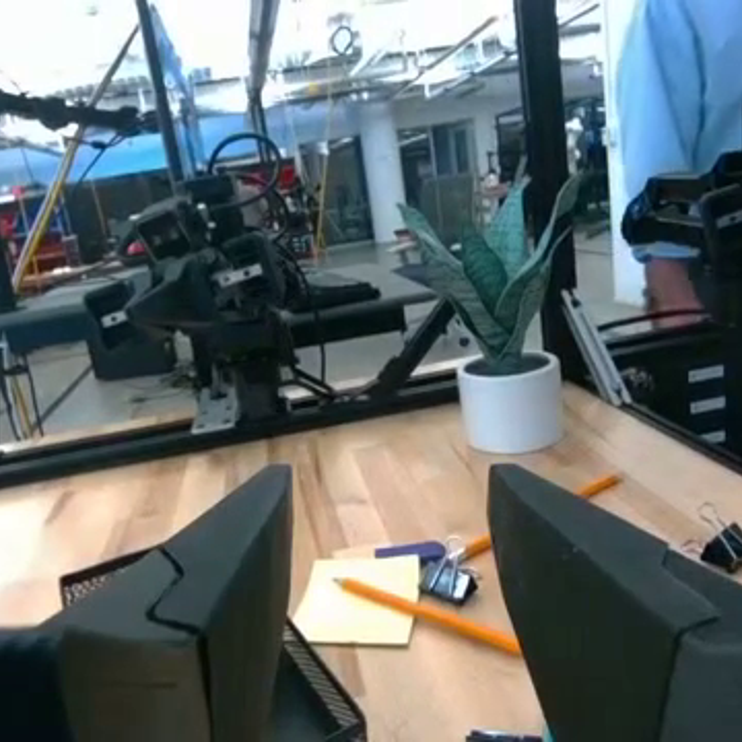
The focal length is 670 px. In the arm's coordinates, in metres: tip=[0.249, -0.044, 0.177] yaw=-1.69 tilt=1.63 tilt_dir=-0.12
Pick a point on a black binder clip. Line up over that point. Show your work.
Black binder clip: pixel (730, 549)
Spot straight below the gripper: below the picture
Gap right in the picture: about 0.200 m
Gap up in the picture: about 0.254 m
Picture right, in the arm's axes = (cos(yaw), sin(yaw)) = (cos(-1.69), sin(-1.69)) = (-0.119, -0.993)
Picture up, in the arm's axes = (-sin(yaw), cos(yaw)) = (0.993, -0.119)
Move = gap right * picture right + gap up * picture up = 0.200 * (-0.119, -0.993) + 0.254 * (0.993, -0.119) = (0.228, -0.229) m
New position = tip + move = (0.249, -0.044) + (0.228, -0.229) = (0.477, -0.273) m
Distance to move = sqrt(0.228^2 + (-0.229)^2) = 0.323 m
Already lined up (within 0.02 m)? 0.323 >= 0.02, so no
